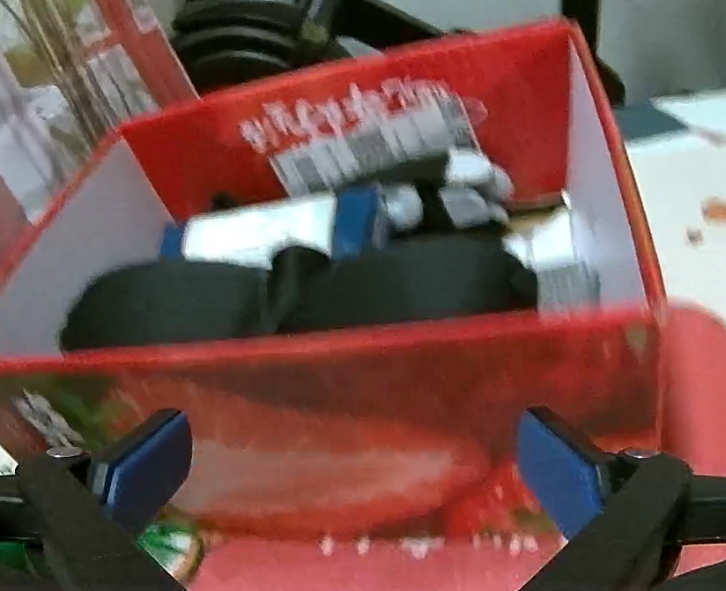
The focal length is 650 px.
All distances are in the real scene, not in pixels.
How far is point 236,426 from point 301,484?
0.137 ft

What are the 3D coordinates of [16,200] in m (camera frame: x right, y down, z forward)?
(-0.377, -0.100, 0.641)

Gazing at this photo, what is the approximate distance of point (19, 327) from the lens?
0.316 m

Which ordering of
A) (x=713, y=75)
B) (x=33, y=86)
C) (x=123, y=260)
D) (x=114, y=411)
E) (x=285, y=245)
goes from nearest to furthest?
(x=114, y=411) < (x=285, y=245) < (x=123, y=260) < (x=33, y=86) < (x=713, y=75)

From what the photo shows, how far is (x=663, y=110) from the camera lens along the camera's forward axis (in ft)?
1.576

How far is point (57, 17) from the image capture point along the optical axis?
2.270ft

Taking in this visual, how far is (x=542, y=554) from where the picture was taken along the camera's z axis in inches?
9.95

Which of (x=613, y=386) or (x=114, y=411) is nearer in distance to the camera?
(x=613, y=386)

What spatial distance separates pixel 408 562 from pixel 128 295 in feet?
0.626

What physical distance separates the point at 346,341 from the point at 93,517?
122mm

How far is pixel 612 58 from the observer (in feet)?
3.874

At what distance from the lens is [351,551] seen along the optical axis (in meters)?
0.281

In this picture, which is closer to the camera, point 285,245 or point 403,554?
point 403,554

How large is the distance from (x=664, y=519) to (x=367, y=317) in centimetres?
20.3

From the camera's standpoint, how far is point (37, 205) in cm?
66.9

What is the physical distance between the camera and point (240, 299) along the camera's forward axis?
12.35 inches

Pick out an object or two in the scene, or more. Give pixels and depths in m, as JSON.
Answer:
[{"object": "black eye mask", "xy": [299, 298], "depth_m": 0.301}]

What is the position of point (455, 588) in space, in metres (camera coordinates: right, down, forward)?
(0.038, 0.122, 0.253)
